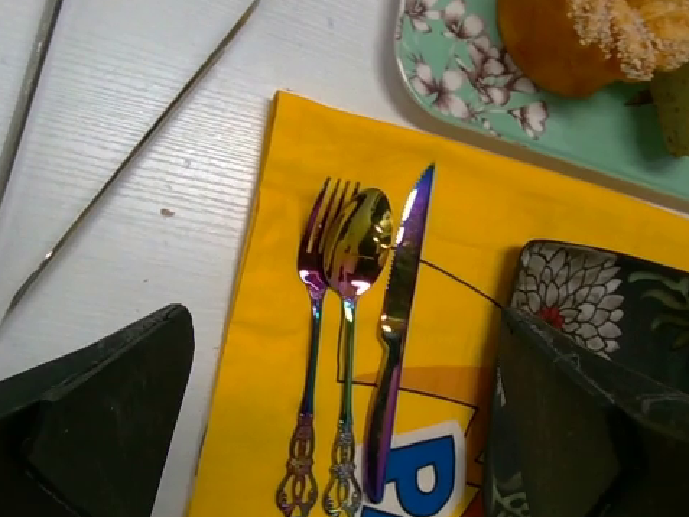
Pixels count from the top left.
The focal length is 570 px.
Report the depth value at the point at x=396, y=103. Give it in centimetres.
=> 36
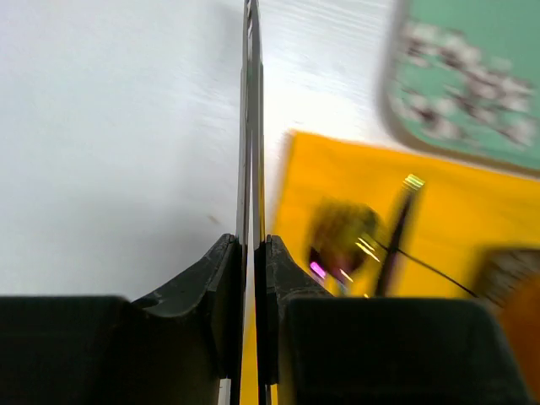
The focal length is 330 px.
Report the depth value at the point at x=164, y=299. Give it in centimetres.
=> 8
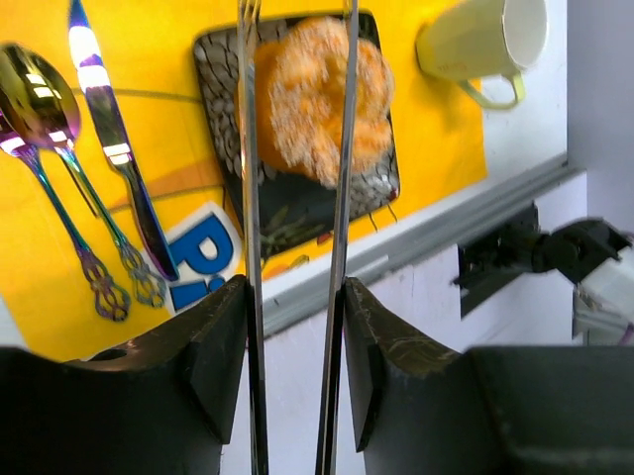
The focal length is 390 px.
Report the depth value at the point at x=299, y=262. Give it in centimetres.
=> 40
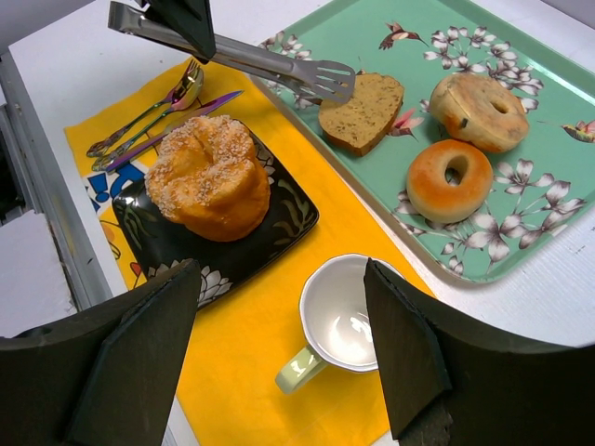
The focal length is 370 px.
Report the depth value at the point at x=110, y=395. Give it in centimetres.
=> 7
